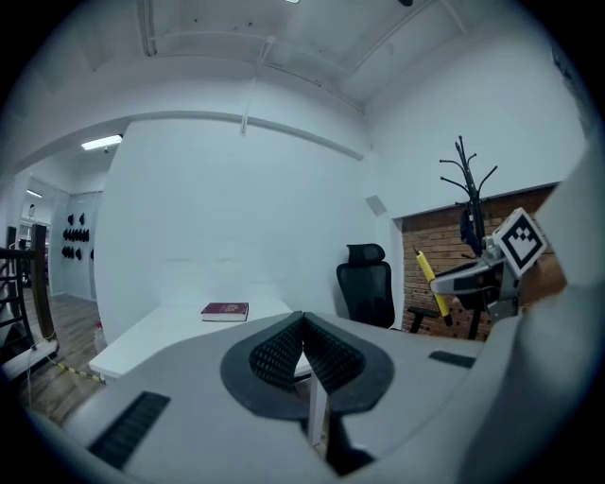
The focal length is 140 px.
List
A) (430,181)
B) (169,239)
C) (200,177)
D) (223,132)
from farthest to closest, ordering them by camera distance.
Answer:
(430,181)
(223,132)
(200,177)
(169,239)

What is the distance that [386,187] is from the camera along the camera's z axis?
137.9 centimetres

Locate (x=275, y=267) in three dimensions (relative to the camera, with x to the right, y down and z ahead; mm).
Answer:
(-187, 185, 961)

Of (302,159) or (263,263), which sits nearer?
(263,263)

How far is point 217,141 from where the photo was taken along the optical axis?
2.800 feet

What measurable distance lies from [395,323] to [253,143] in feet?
7.288

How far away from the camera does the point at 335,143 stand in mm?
1259

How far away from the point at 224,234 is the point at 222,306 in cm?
43.5

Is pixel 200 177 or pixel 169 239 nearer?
pixel 169 239

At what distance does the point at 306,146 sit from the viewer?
1.176 metres

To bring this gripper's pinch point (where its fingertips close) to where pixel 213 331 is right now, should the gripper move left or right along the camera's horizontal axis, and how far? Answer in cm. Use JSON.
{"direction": "left", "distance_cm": 39.7}

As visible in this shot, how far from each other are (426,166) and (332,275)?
133.7 centimetres

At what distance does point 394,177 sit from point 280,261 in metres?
1.423

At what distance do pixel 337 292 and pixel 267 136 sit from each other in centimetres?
144.3

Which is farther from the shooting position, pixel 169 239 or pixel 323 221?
pixel 323 221

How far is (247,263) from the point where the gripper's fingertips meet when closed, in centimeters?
86.4

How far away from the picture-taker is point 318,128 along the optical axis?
119.0 cm

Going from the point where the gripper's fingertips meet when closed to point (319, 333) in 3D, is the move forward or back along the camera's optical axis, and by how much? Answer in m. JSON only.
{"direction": "back", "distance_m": 0.025}

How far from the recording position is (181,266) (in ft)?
2.343

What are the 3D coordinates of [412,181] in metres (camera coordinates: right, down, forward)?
(1.059, -0.582, 1.120)

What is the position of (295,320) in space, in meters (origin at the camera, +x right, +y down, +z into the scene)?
(-0.005, 0.056, 0.093)

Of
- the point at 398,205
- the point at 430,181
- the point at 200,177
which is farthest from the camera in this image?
the point at 398,205

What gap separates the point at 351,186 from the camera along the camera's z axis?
134.9 cm

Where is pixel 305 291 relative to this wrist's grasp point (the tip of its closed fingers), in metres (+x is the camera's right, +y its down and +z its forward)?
(0.015, 0.326, 0.926)

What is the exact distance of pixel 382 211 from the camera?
1.381 metres

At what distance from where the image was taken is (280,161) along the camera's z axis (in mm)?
1051

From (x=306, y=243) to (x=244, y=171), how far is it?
703 mm
